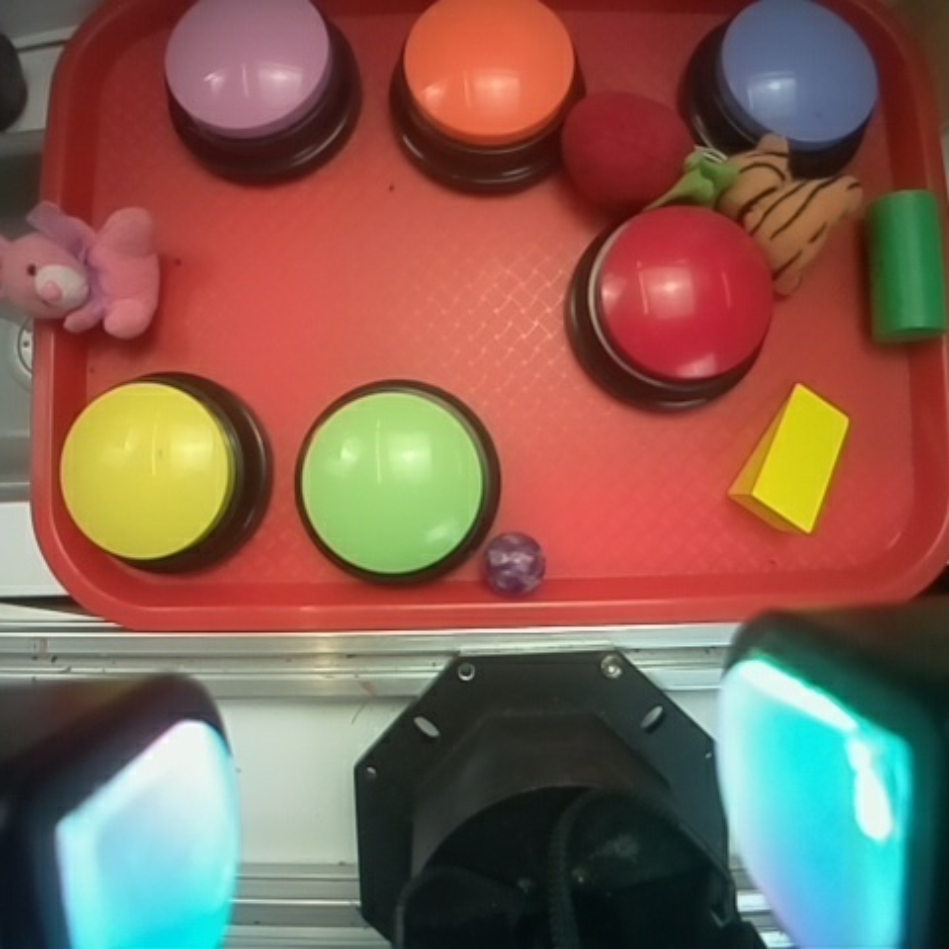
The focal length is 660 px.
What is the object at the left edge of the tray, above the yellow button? A pink stuffed animal
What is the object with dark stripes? A tiger-striped plush toy
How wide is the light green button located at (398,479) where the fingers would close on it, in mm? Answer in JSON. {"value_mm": 82}
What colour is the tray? The tray is red.
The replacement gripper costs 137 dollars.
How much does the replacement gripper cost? The replacement gripper costs 137 dollars.
